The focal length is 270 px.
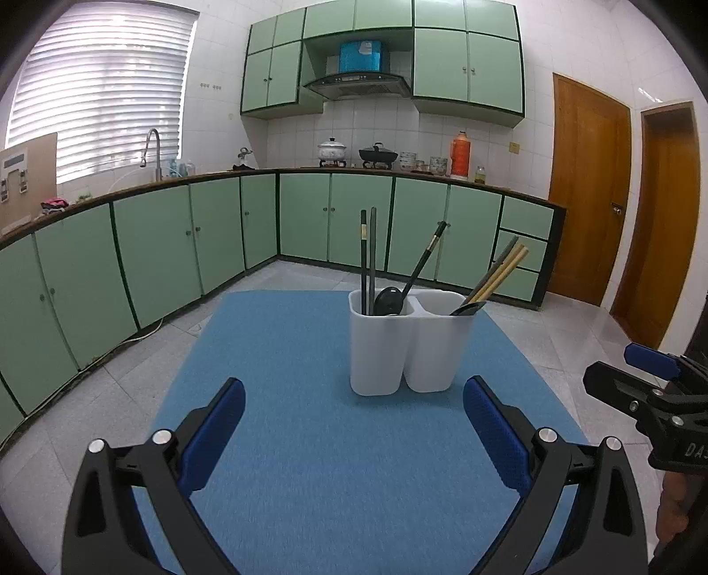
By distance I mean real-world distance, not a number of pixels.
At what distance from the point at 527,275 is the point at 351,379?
67.16 inches

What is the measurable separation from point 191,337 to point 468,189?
1793 millimetres

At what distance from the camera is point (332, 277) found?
1951mm

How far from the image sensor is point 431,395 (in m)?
0.333

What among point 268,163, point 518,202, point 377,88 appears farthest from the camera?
point 268,163

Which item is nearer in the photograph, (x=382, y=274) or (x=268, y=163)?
(x=382, y=274)

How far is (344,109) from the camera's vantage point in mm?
1955

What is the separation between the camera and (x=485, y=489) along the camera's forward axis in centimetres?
20.6

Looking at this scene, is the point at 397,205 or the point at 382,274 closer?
the point at 397,205

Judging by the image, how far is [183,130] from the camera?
141.1 cm

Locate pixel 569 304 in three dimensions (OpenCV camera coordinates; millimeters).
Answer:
(1841, 21, 1799)

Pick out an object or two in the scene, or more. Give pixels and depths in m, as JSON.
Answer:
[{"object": "white holder", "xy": [413, 350], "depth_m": 0.308}, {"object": "blue mat", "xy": [309, 442], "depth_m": 0.262}]

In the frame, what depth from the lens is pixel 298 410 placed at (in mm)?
301

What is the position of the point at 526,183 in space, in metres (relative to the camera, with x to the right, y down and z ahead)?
(1.372, -0.949, 1.704)

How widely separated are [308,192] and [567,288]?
2371 millimetres

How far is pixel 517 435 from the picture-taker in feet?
0.219

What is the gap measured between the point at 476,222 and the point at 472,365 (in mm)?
1435

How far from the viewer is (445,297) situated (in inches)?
13.34
